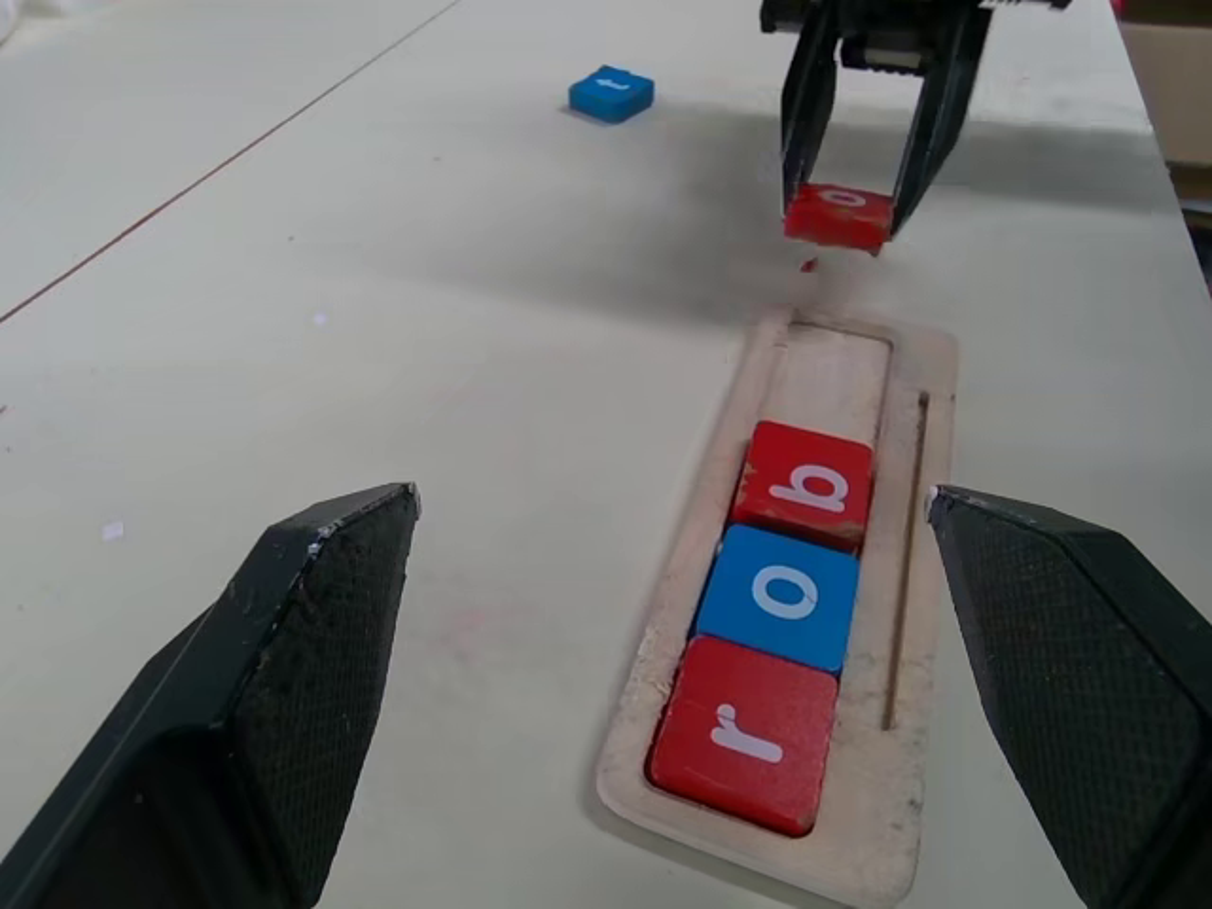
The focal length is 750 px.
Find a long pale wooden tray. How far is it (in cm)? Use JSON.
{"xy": [873, 383], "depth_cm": 22.1}
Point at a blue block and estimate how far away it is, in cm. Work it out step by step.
Location: (781, 591)
Edges: (710, 574), (852, 618)
Span in pixels = √((852 − 710)² + (618 − 574)²) = 149 px
Real span ≈ 3.1 cm
Depth = focal length × real span ÷ span in pixels = 750 × 3.1 ÷ 149 = 15.6 cm
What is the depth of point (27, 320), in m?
0.25
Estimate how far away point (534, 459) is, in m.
0.21
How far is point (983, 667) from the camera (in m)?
0.09
